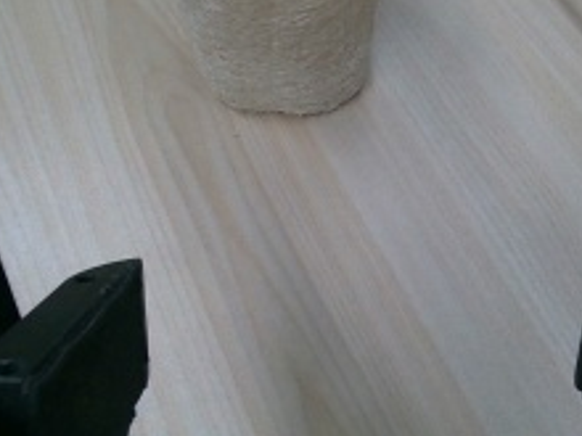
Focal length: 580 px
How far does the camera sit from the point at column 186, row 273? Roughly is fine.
The estimated depth of the point at column 186, row 273 from the camera is 18 centimeters.

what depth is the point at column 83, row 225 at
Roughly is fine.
The depth of the point at column 83, row 225 is 18 centimeters.

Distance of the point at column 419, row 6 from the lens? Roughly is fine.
The estimated depth of the point at column 419, row 6 from the camera is 20 centimeters.

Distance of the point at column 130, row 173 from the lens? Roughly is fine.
Along the camera's viewing axis, the point at column 130, row 173 is 19 centimeters out.

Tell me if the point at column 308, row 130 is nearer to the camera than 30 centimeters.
yes

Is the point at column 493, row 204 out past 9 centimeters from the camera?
yes

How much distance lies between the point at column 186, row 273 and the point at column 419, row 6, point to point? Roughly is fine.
The actual distance between the point at column 186, row 273 and the point at column 419, row 6 is close to 12 centimeters.

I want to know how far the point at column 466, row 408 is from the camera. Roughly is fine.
The point at column 466, row 408 sits 16 centimeters from the camera.

